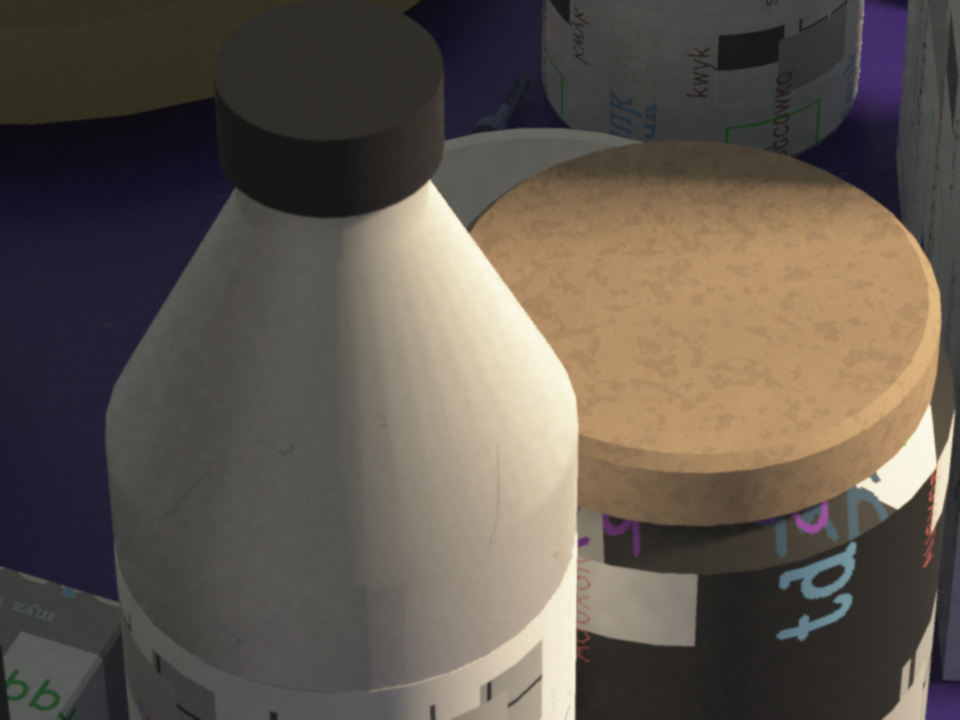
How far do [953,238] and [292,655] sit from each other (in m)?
0.203

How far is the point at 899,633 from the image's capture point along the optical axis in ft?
2.168

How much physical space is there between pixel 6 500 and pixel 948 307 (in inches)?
7.11

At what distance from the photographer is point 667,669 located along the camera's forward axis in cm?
64.2

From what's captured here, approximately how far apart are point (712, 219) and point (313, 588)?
129 mm

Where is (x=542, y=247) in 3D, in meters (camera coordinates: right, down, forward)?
(0.010, -0.018, 0.654)

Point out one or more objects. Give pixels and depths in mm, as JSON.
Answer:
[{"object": "bottle", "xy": [342, 419], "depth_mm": 551}]

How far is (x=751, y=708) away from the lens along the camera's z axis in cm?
65.0

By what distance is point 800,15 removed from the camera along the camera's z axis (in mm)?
820

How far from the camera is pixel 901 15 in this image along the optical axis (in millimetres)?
887

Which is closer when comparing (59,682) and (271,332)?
(271,332)

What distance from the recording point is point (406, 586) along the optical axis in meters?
0.559

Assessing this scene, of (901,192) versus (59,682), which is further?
(901,192)

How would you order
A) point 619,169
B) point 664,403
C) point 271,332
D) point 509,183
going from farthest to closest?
point 509,183 → point 619,169 → point 664,403 → point 271,332

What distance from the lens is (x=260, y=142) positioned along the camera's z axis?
53.3cm

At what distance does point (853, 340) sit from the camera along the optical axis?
0.638m

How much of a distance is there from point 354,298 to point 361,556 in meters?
0.036

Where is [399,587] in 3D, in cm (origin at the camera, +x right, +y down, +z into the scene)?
(-1.1, 3.1, 55.9)
